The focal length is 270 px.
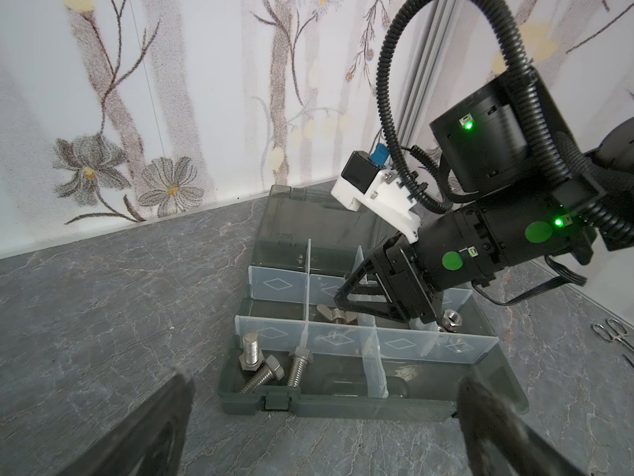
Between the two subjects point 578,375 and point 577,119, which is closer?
point 578,375

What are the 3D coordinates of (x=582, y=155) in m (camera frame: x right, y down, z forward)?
(0.153, -0.045, 0.149)

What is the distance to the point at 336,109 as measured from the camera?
574 millimetres

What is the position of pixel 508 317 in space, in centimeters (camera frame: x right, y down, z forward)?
(28.6, 11.0, 39.2)

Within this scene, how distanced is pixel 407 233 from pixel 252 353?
180 mm

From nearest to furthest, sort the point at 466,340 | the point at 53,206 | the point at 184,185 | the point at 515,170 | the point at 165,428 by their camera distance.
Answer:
the point at 165,428
the point at 515,170
the point at 466,340
the point at 53,206
the point at 184,185

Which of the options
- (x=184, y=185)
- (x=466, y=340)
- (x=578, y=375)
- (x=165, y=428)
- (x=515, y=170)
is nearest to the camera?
(x=165, y=428)

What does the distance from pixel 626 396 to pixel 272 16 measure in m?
0.692

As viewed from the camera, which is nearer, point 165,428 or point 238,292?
point 165,428

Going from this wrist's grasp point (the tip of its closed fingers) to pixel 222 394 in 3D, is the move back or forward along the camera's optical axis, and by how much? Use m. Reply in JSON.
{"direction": "forward", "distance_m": 0.126}

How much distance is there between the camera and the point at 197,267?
37.2 centimetres

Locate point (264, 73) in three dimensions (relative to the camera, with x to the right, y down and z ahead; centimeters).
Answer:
(-8.8, -26.1, 44.9)

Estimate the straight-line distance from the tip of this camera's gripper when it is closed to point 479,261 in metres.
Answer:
0.154

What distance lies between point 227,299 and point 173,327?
64mm

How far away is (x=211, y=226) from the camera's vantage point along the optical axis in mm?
438

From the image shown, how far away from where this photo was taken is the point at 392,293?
0.731 ft

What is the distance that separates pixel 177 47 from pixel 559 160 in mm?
443

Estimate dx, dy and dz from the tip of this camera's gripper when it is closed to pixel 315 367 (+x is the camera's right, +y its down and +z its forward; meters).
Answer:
(-0.003, 0.083, 0.197)

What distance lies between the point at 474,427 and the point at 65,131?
1.589ft

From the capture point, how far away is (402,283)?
21.4 centimetres

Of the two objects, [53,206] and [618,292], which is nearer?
[53,206]

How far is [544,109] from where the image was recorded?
147 millimetres

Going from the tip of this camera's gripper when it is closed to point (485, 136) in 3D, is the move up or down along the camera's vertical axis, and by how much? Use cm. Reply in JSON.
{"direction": "up", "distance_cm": 10.9}

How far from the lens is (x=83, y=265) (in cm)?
34.7

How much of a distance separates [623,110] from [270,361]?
2.149 feet

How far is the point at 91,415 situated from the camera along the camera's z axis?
236mm

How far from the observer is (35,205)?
0.359m
